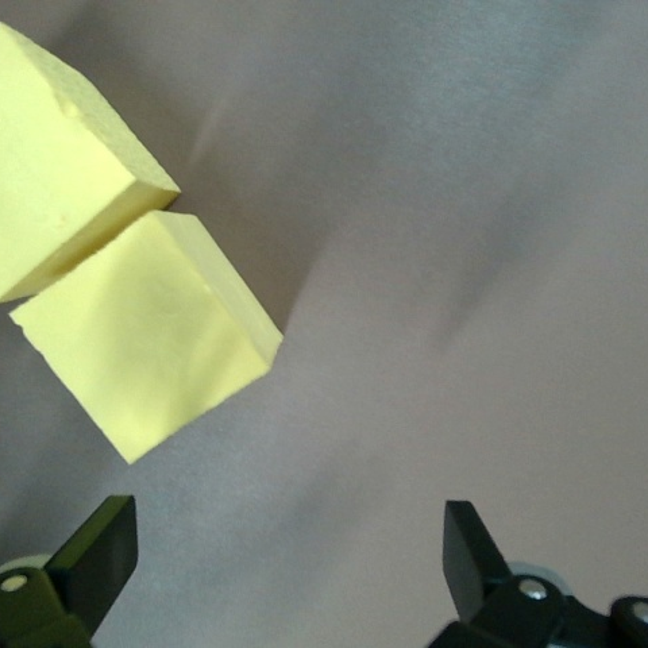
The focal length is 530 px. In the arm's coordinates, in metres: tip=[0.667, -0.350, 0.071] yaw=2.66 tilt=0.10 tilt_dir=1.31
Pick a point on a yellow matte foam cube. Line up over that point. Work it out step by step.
Yellow matte foam cube: at (153, 331)
Spot straight below the gripper: (297, 434)
Error right in the picture ≈ -0.043 m
Error up in the picture ≈ 0.061 m
Picture right, in the arm's axes = (cos(yaw), sin(yaw)) = (cos(2.66), sin(2.66)) = (-0.886, 0.463)
Picture up, in the arm's axes = (-sin(yaw), cos(yaw)) = (-0.463, -0.886)
Move = error right × picture right + error up × picture up = -0.043 × (-0.886, 0.463) + 0.061 × (-0.463, -0.886) = (0.010, -0.074) m
Target = tip + move = (0.667, -0.350) + (0.010, -0.074) = (0.677, -0.424) m
Distance to move = √(0.010² + (-0.074)²) = 0.075 m
Lined up already (within 0.02 m)? 0.075 ≥ 0.02, so no
